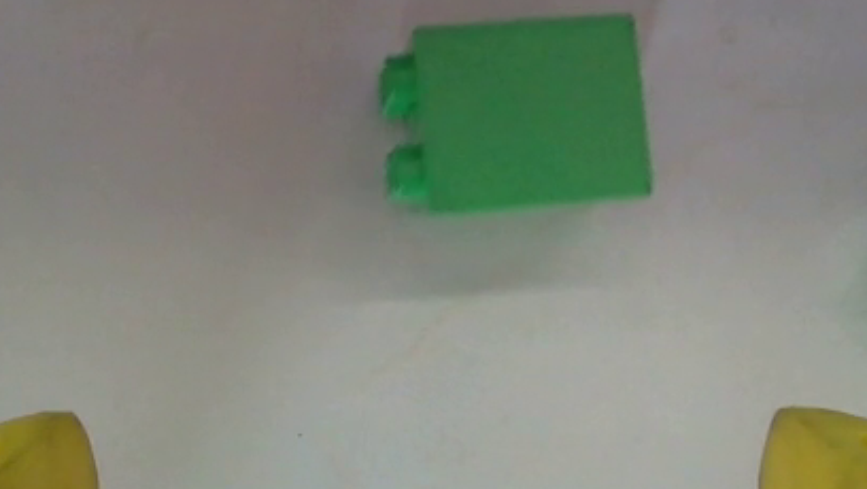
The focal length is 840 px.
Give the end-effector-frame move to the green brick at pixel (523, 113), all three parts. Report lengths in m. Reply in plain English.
Move 0.016 meters right, 0.016 meters up and 0.059 meters forward.
